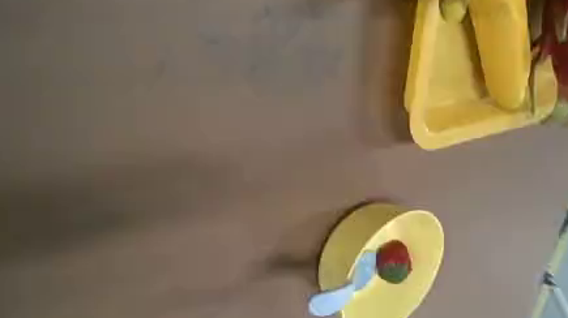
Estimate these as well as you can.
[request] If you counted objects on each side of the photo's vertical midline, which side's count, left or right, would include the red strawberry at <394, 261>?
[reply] Right
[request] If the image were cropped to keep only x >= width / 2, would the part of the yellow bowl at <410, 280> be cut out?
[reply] No
